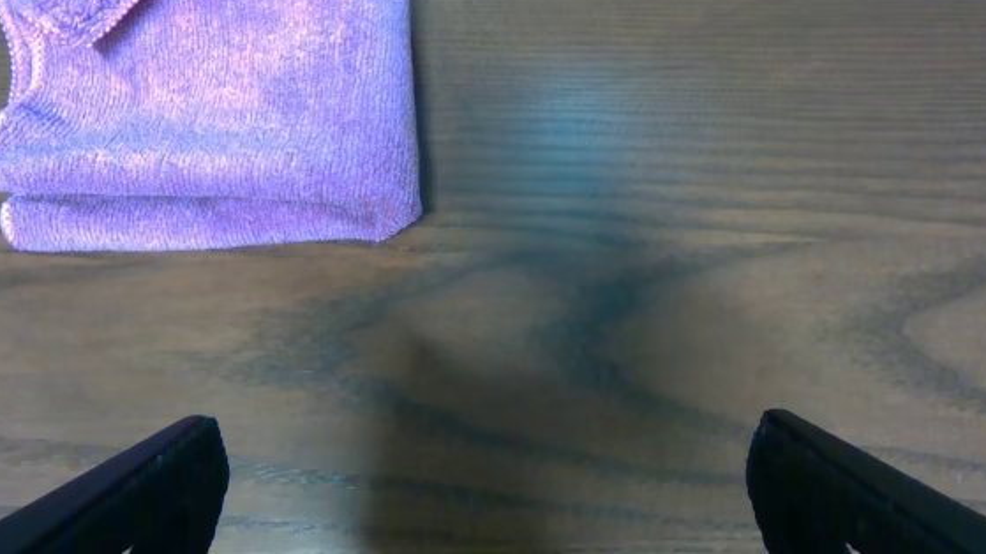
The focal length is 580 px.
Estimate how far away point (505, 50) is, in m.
0.25
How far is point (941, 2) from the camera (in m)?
0.26
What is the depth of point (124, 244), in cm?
20.5
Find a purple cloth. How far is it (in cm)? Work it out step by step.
Position in the image: (200, 129)
Edges: (11, 84), (411, 84)
Size in the image = 411 − 11 = 400 px
Physical size ≈ 14.6 cm
Depth = focal length × physical size / size in the image = 580 × 14.6 / 400 = 21.2 cm
